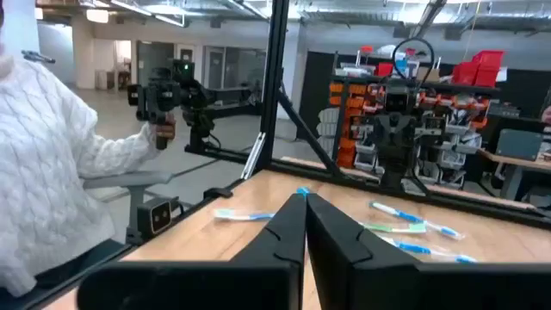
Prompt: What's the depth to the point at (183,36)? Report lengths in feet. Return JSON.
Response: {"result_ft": 15.3}

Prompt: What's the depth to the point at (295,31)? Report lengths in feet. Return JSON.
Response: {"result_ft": 15.2}

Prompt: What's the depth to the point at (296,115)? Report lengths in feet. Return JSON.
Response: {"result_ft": 2.5}

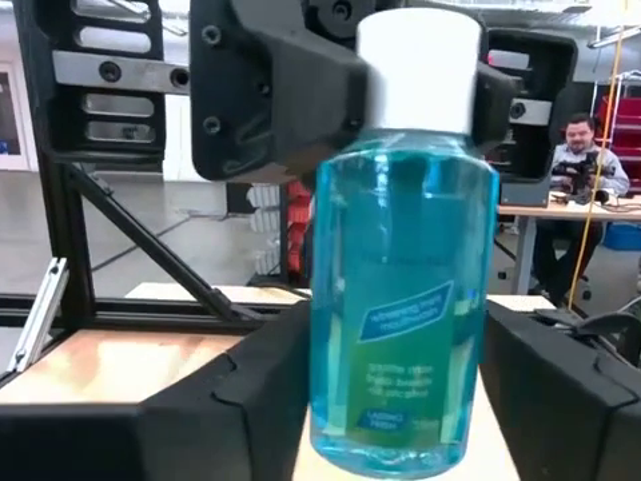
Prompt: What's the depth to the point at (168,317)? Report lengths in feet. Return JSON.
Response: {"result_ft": 2.1}

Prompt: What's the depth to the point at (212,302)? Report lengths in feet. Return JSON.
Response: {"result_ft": 2.1}

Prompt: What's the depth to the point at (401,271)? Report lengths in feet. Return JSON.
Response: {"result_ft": 0.3}

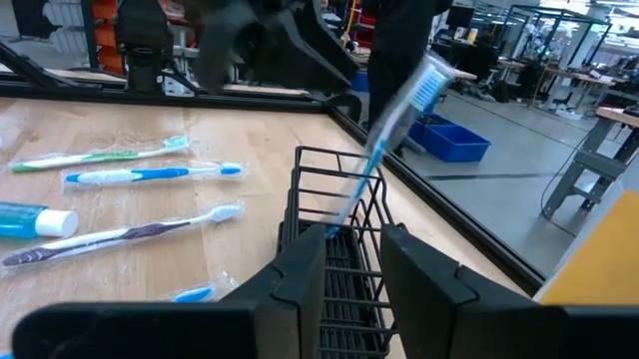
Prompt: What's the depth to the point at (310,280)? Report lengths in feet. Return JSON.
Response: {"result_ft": 0.2}

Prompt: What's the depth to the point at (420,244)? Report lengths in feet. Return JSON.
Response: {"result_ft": 0.3}

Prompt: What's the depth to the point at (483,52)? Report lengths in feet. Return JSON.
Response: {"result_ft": 14.7}

